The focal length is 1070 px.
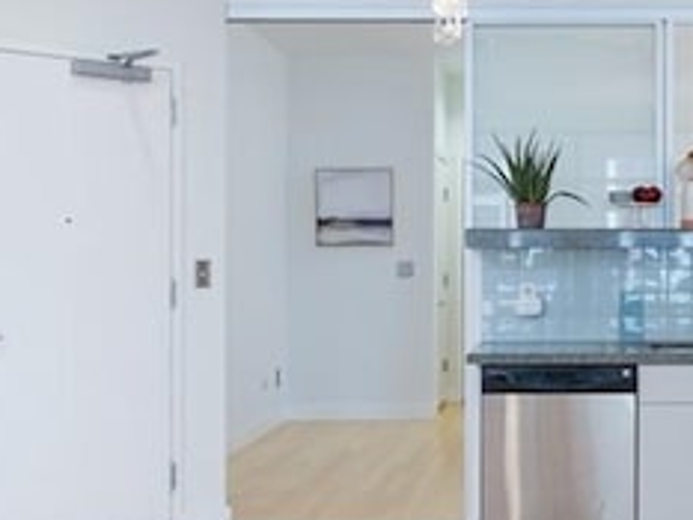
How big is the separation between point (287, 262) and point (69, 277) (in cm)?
367

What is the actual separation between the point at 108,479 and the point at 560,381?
1971mm

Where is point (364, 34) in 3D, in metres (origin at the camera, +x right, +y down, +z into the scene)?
(0.15, -1.59, 7.66)

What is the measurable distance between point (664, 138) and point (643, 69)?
33 cm

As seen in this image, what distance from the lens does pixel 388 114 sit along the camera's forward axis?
322 inches

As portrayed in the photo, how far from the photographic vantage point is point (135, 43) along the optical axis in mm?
4818

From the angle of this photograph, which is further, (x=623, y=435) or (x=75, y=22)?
(x=75, y=22)

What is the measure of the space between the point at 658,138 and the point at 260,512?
264cm

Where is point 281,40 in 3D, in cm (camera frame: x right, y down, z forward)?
(-43, -157, 783)

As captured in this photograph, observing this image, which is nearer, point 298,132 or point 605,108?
point 605,108

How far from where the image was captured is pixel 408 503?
5428mm

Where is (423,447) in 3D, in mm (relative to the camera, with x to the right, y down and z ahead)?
(519, 1218, 6959)

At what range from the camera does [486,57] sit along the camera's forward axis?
470 centimetres

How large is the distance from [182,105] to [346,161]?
135 inches

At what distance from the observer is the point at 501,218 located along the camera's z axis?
4.70 meters

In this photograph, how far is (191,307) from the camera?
4.90 meters

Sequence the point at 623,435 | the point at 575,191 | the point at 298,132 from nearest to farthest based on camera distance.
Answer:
the point at 623,435
the point at 575,191
the point at 298,132

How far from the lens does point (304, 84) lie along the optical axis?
326 inches

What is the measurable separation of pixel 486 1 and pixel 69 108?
178 centimetres

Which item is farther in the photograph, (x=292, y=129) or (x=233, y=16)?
(x=292, y=129)

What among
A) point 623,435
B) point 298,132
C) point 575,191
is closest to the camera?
point 623,435

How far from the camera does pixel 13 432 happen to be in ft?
14.9

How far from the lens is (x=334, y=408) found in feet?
27.0
